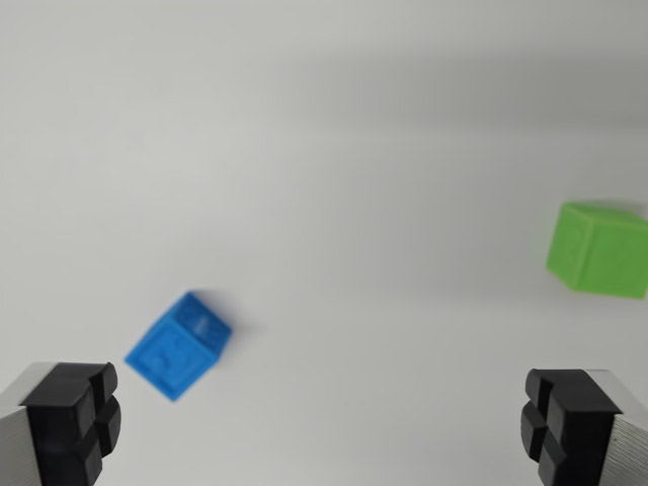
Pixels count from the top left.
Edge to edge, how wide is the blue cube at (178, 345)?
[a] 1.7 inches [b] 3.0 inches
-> b
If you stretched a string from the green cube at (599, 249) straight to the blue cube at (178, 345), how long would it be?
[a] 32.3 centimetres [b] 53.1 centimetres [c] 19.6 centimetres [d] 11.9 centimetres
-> a
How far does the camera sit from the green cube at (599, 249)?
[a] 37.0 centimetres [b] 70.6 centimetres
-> a
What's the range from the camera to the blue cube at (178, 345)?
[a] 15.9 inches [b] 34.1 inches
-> a
